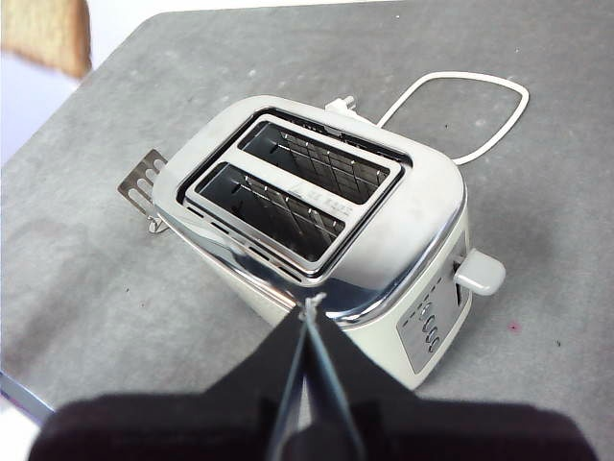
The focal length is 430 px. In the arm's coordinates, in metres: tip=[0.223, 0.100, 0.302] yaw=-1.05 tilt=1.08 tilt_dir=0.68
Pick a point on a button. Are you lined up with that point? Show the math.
Button: pixel (479, 272)
Where the gripper would land if lowered vertically: below the image
Error right in the image ≈ 0.072 m
Error up in the image ≈ 0.098 m
Image right, in the arm's axes = (cos(yaw), sin(yaw)) = (cos(-1.05), sin(-1.05)) = (0.498, -0.867)
Image up, in the arm's axes = (-sin(yaw), cos(yaw)) = (0.867, 0.498)
Move = error right · image right + error up · image up = 0.072 · (0.498, -0.867) + 0.098 · (0.867, 0.498) = (0.121, -0.014) m
Goal = tip + move = (0.223, 0.100) + (0.121, -0.014) = (0.344, 0.086) m
Distance to move = √(0.121² + (-0.014)²) = 0.122 m
Lined up (within 0.02 m)? 0.122 ≥ 0.02, so no
